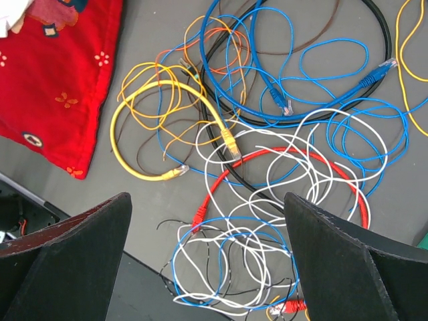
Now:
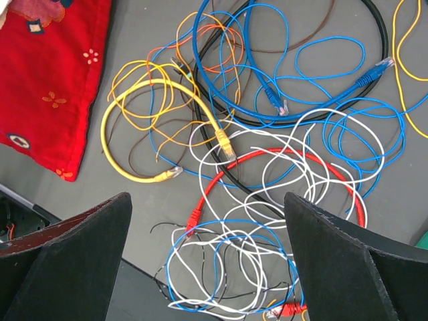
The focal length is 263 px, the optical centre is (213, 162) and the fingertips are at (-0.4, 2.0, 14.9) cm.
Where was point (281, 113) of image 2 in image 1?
[285, 113]
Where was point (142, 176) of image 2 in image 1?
[150, 175]
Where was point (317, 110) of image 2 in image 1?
[321, 110]
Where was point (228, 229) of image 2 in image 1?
[232, 226]
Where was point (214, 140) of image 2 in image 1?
[219, 139]
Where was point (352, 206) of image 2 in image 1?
[355, 204]
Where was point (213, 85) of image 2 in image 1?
[219, 86]
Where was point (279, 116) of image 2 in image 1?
[283, 116]
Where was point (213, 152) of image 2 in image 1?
[219, 151]
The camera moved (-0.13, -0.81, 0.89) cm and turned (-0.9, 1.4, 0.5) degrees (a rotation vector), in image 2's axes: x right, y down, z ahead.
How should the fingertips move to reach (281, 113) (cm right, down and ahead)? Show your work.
Same point in image 1: (285, 113)
Lens distortion: small
Without the rotation = (285, 113) rotated by (0.9, -1.4, -0.5) degrees = (278, 108)
Parallax in y = 108 - 113 = -5 px, too small to triangulate
Depth by eye ~ 33.2 cm
Right of the camera = (x - centre x) * depth / focal length = (281 - 213) * 33.2 / 263 = 8.6 cm
Down from the camera = (y - centre y) * depth / focal length = (113 - 162) * 33.2 / 263 = -6.2 cm
From the fingertips = (right, down, depth) - fingertips = (8.6, -6.2, 33.2) - (-0.4, 2.0, 14.9) = (9.0, -8.2, 18.3) cm
Between the fingers? no
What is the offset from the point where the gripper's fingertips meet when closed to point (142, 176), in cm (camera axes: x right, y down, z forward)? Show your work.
Same point in image 1: (150, 175)
Lens distortion: small
Without the rotation = (150, 175) rotated by (0.9, -1.4, -0.5) degrees = (143, 172)
Parallax in y = 172 - 176 = -4 px, too small to triangulate
Depth by eye ~ 39.7 cm
Right of the camera = (x - centre x) * depth / focal length = (142 - 213) * 39.7 / 263 = -10.7 cm
Down from the camera = (y - centre y) * depth / focal length = (176 - 162) * 39.7 / 263 = 2.1 cm
From the fingertips = (right, down, depth) - fingertips = (-10.7, 2.1, 39.7) - (-0.4, 2.0, 14.9) = (-10.3, 0.1, 24.8) cm
Between the fingers? no
